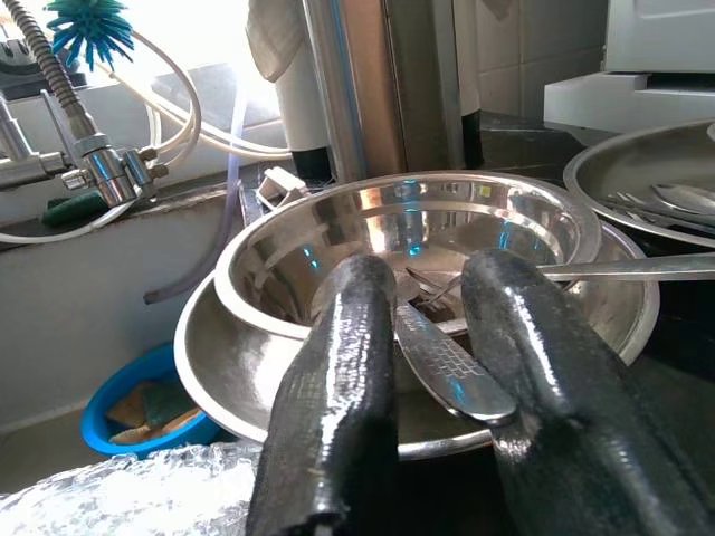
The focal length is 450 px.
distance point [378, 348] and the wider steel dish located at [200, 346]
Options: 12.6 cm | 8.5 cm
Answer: 12.6 cm
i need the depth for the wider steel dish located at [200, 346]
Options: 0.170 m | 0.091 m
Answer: 0.170 m
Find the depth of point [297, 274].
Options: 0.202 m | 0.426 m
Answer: 0.202 m
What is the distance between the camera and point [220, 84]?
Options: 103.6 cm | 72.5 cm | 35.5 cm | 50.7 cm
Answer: 50.7 cm
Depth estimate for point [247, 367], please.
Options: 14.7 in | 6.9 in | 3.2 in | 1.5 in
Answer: 6.9 in
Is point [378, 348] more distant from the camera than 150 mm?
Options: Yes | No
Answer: No
